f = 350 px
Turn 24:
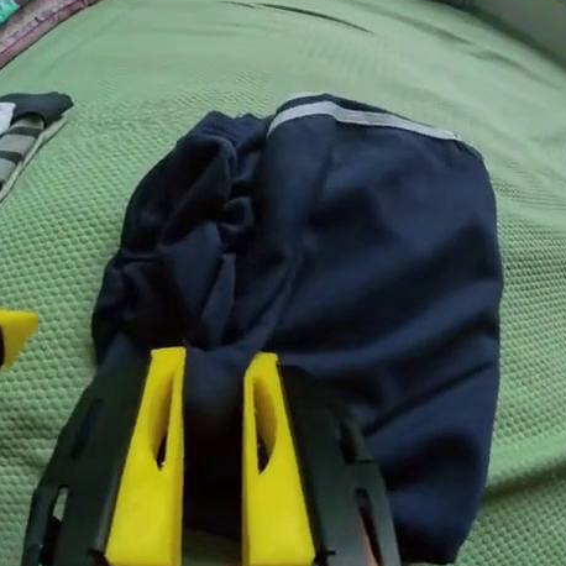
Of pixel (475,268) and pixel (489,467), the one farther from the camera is pixel (475,268).
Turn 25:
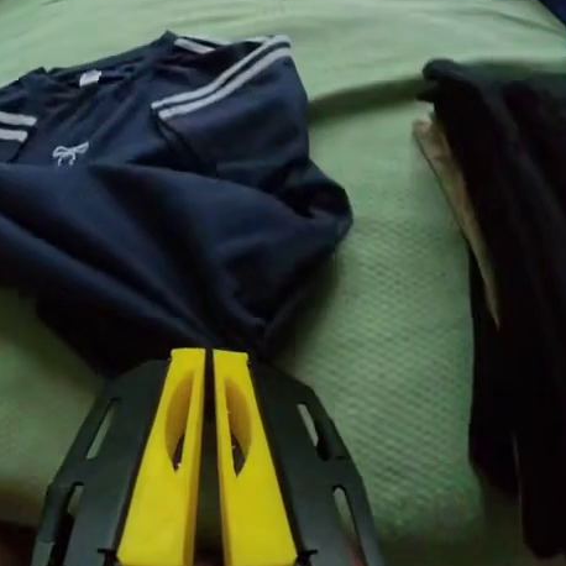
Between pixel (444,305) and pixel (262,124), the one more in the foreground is pixel (444,305).
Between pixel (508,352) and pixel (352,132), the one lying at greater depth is pixel (352,132).
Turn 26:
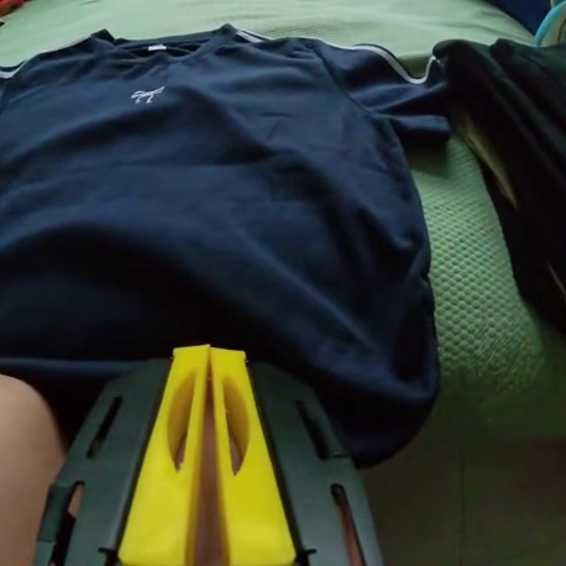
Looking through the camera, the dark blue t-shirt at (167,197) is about 0.259 metres away.
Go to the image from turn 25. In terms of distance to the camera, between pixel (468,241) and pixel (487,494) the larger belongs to pixel (468,241).
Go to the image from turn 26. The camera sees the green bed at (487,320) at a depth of 0.243 metres.
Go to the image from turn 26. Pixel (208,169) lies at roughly 0.277 metres from the camera.
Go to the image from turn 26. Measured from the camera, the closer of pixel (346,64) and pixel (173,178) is pixel (173,178).
